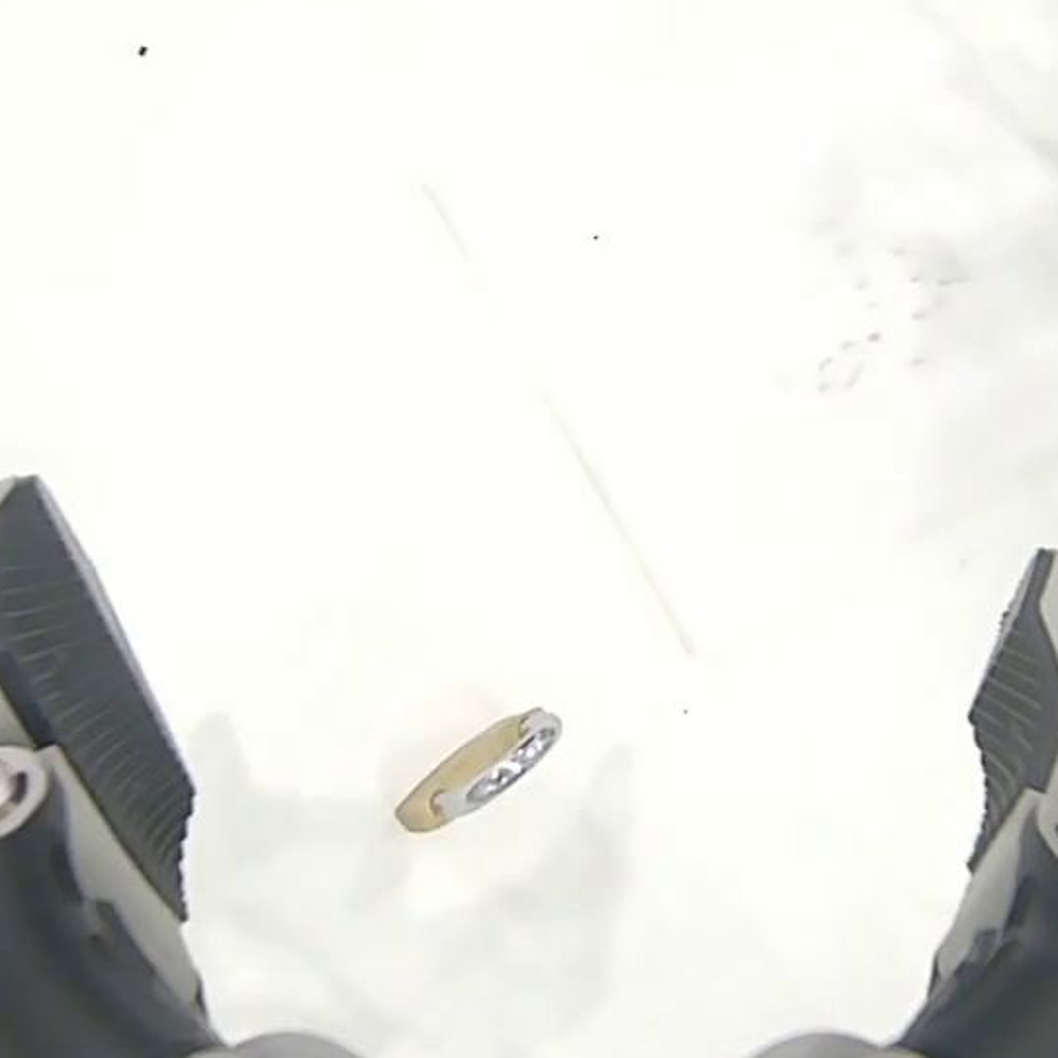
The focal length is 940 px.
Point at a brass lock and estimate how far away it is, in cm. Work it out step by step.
Position in the image: (476, 771)
Edge pixels: (403, 828), (553, 716)
Span in the image = sqrt((553 - 403)**2 + (828 - 716)**2) = 187 px
Physical span ~ 5.6 cm
Distance from the camera = focal length * physical span / span in the image = 940 * 5.6 / 187 = 28.1 cm
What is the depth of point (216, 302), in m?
0.295
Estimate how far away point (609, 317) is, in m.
0.345
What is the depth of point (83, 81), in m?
0.302
